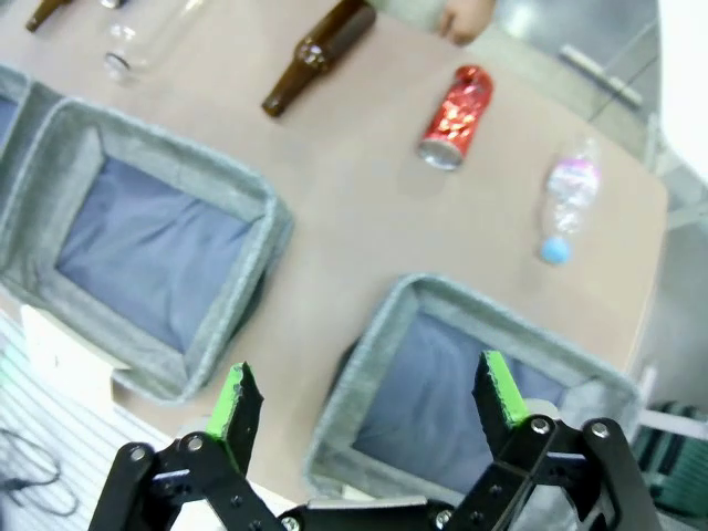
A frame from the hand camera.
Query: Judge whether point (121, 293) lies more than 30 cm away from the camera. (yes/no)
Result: yes
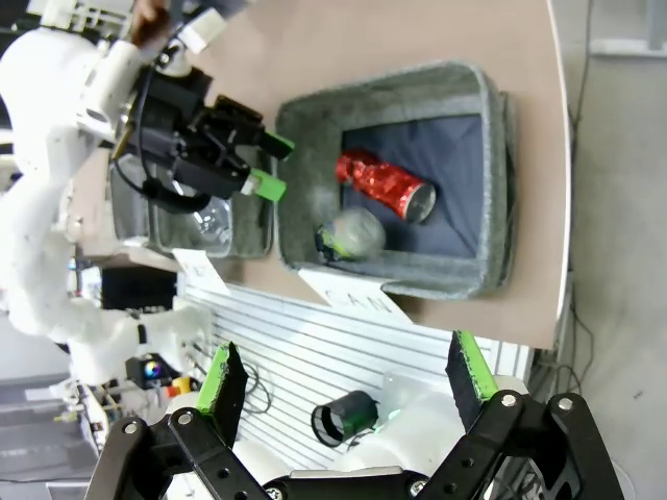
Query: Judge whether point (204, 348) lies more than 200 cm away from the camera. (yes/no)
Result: no
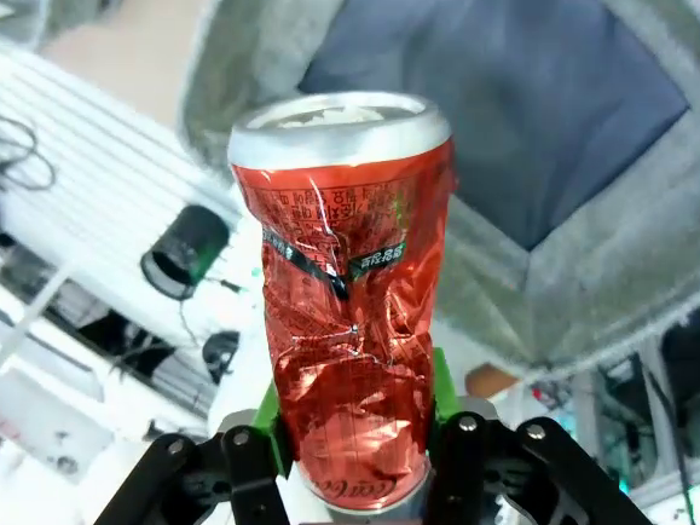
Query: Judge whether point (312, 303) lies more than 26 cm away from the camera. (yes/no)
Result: no
